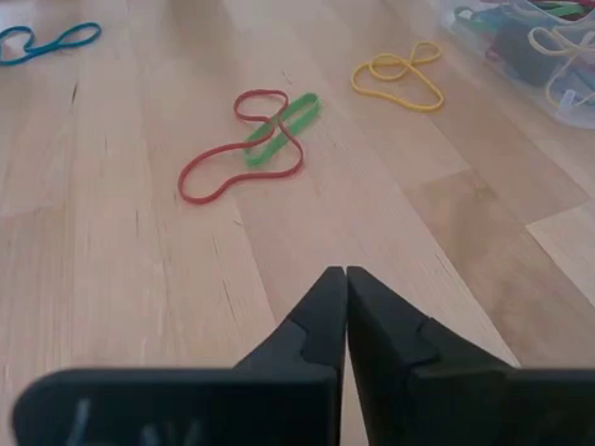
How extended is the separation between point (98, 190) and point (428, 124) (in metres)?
0.224

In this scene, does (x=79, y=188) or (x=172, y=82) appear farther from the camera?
(x=172, y=82)

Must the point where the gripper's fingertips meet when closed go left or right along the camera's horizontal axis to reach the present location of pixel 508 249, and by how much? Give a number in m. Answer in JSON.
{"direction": "right", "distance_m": 0.097}

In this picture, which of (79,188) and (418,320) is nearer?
(418,320)

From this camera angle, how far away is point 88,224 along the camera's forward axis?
9.65 inches

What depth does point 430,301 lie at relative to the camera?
0.633 ft

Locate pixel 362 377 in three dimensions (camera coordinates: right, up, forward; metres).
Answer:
(0.014, -0.034, 0.087)

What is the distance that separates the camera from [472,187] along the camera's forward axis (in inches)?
9.30

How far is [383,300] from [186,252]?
6.44 inches

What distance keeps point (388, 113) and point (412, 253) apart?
122 millimetres

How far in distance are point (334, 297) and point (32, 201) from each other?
25.3 cm

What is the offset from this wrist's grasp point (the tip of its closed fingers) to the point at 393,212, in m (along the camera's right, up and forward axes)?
(0.041, 0.025, 0.121)

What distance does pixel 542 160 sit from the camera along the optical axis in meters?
0.245

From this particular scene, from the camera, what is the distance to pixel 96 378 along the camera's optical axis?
3.4 centimetres

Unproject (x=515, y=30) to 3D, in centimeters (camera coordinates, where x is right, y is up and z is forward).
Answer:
(15.2, 13.4, 27.4)

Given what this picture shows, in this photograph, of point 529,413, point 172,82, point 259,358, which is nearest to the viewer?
point 529,413

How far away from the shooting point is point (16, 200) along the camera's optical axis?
0.867 feet

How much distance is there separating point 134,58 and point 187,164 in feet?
0.537

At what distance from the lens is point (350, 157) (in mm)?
261

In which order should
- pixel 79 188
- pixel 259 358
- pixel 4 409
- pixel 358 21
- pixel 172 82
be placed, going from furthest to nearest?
pixel 358 21
pixel 172 82
pixel 79 188
pixel 4 409
pixel 259 358

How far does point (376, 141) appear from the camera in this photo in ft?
0.884

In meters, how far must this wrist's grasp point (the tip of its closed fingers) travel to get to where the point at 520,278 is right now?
0.131

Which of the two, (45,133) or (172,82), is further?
(172,82)

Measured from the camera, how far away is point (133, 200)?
0.255 metres

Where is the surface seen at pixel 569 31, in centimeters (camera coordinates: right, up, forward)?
(17.8, 12.5, 25.6)

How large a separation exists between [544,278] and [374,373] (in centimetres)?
15.8

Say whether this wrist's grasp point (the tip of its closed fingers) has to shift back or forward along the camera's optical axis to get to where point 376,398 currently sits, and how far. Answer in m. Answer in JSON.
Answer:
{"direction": "back", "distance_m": 0.031}
